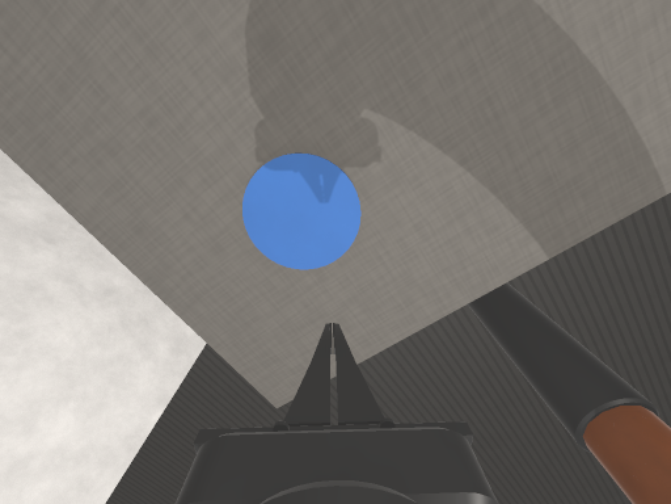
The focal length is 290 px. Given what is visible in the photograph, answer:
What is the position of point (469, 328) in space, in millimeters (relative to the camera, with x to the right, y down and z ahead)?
(512, 292, 1102)

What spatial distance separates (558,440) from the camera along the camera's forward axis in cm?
132.4

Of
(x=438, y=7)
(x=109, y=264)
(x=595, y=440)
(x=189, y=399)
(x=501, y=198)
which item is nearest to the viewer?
(x=438, y=7)

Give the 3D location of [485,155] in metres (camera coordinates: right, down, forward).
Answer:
(0.123, -0.079, 0.238)

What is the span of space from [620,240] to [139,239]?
4.396ft

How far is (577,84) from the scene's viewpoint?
0.219 metres

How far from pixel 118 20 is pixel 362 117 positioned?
0.186 meters

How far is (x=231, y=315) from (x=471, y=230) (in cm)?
24.6

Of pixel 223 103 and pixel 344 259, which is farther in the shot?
pixel 344 259

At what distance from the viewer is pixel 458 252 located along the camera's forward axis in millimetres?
269

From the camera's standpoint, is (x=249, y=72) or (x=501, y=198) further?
(x=501, y=198)

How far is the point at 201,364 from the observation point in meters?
1.165

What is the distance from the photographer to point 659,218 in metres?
0.944

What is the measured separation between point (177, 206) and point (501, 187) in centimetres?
28.1

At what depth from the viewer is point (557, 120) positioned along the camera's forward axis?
0.228 meters

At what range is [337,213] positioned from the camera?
0.252m

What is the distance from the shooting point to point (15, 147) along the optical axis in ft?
0.775

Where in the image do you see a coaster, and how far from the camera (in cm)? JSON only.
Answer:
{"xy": [302, 210], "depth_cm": 25.1}
